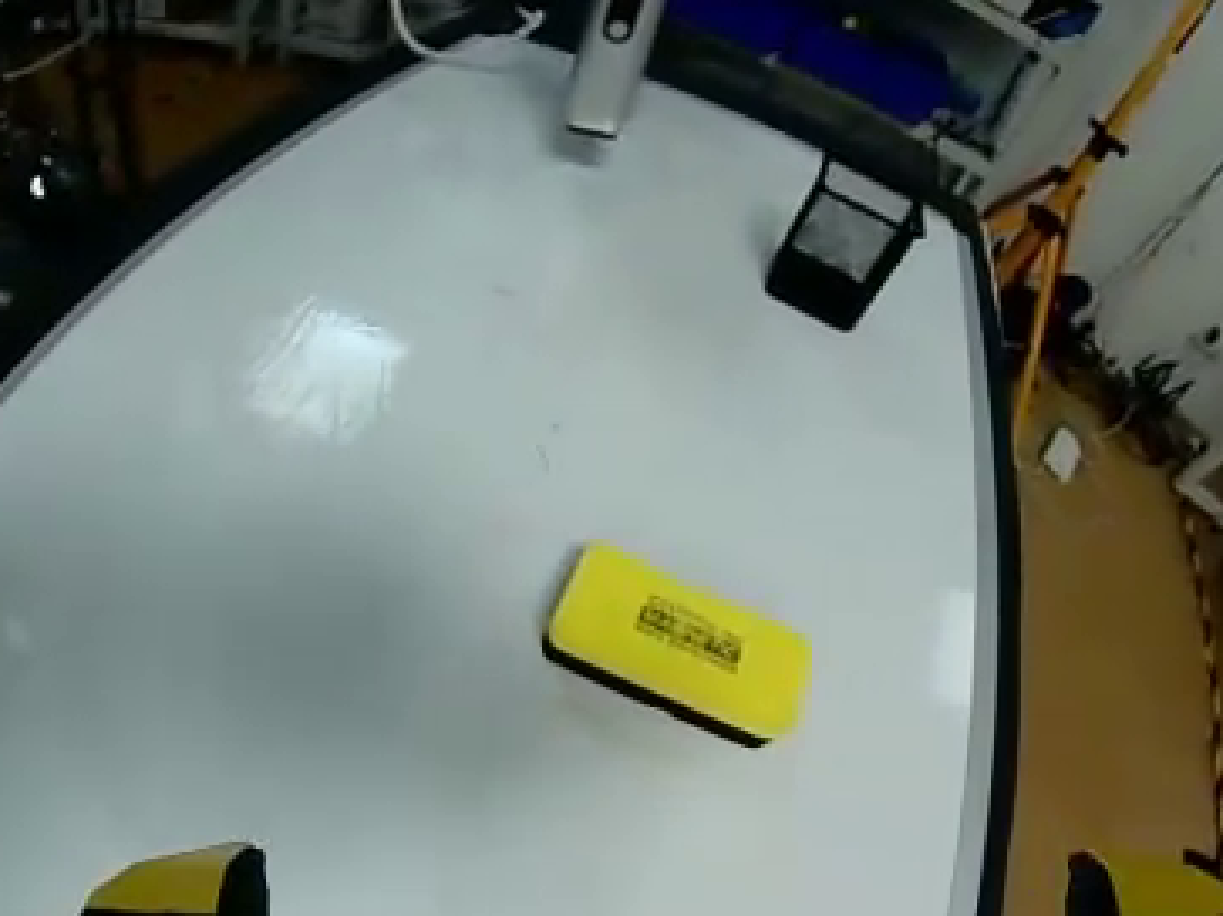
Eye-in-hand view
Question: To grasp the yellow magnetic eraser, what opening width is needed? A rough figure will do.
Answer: 52 mm

